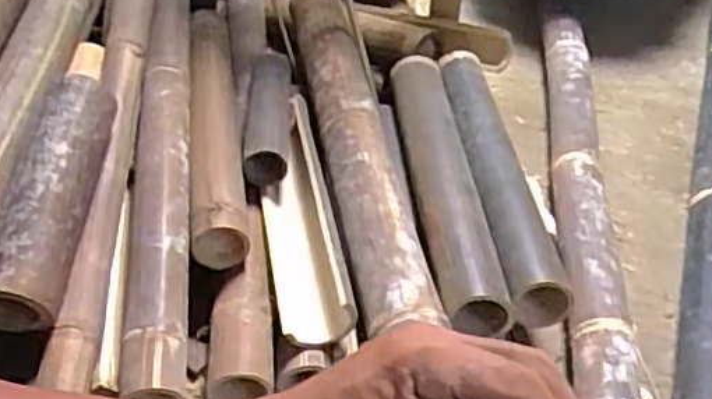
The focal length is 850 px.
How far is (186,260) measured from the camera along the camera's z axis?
953 millimetres

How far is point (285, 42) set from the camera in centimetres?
146.6

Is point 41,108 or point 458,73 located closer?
point 41,108

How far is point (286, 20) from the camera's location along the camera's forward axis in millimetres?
1467

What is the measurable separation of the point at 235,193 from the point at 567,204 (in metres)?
0.452

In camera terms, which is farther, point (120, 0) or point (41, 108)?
point (120, 0)

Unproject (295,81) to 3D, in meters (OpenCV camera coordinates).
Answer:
(-0.091, -0.177, 1.271)

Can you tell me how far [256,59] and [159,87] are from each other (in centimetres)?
21.1

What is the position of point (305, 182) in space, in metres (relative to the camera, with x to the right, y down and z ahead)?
(-0.065, -0.022, 1.079)

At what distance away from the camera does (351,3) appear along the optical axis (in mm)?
1467

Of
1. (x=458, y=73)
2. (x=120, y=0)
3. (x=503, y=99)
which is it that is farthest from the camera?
(x=503, y=99)

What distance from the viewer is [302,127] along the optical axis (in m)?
1.175

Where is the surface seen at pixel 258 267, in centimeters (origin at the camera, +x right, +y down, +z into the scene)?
(-11.2, 7.8, 97.6)

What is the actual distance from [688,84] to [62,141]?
4.004ft

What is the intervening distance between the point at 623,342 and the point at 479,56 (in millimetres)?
563

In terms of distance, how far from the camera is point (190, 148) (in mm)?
1039

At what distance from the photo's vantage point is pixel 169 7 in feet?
3.929

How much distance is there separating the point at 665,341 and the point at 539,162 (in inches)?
19.64

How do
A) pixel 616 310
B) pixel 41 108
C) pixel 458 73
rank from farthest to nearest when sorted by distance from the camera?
1. pixel 458 73
2. pixel 616 310
3. pixel 41 108

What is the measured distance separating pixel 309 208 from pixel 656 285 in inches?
19.20

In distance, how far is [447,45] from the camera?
1.366 meters

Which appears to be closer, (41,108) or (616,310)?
(41,108)

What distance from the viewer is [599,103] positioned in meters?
1.471
